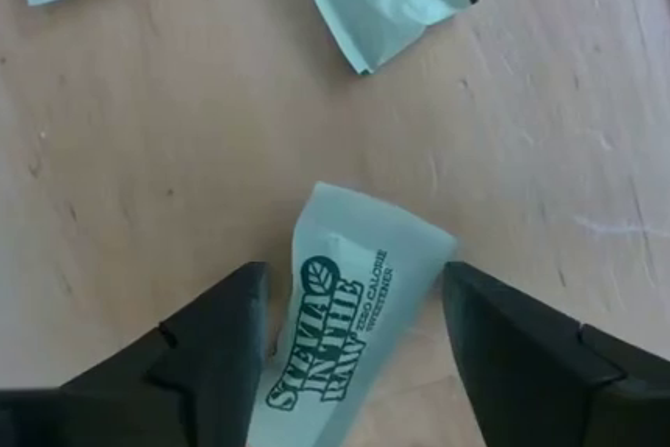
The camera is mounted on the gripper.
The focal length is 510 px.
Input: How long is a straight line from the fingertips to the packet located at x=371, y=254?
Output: 9 mm in a straight line.
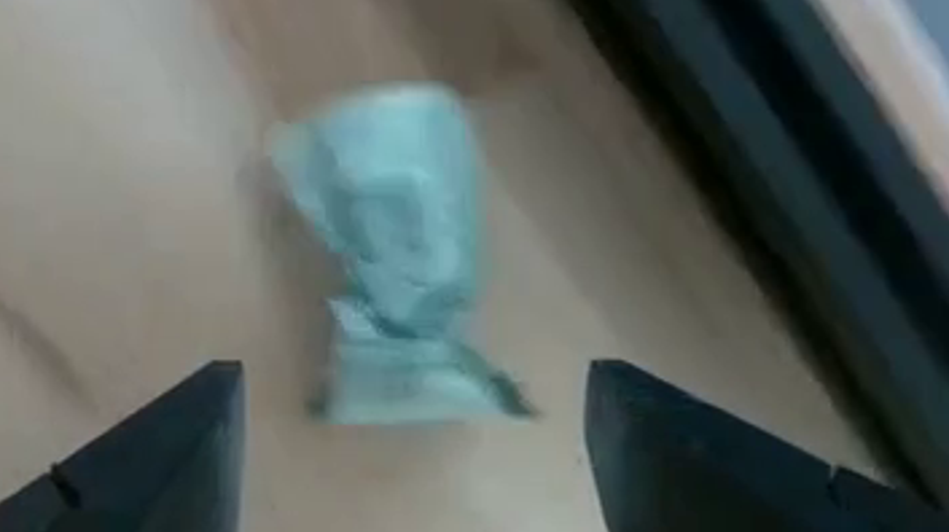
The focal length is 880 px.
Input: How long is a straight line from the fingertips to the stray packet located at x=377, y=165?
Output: 33 mm in a straight line.
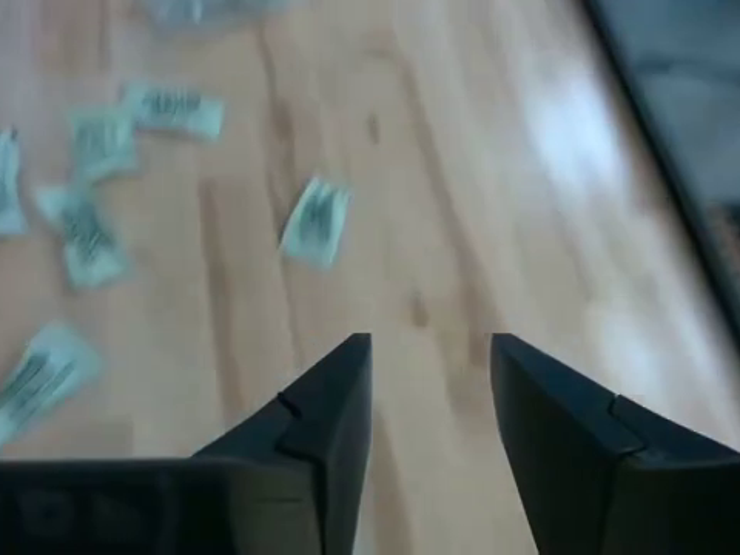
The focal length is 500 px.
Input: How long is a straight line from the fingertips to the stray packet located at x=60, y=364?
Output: 222 mm in a straight line.
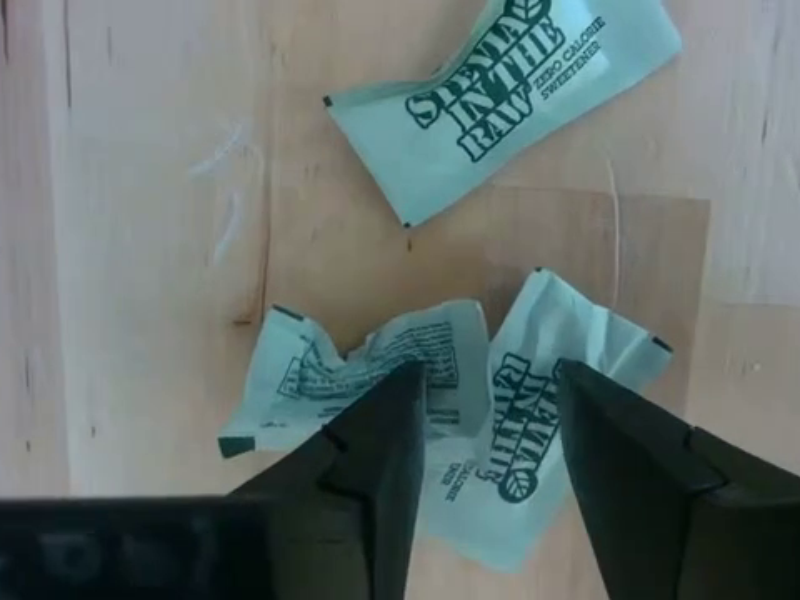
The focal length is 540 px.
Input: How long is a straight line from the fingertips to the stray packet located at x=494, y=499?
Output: 22 mm in a straight line.
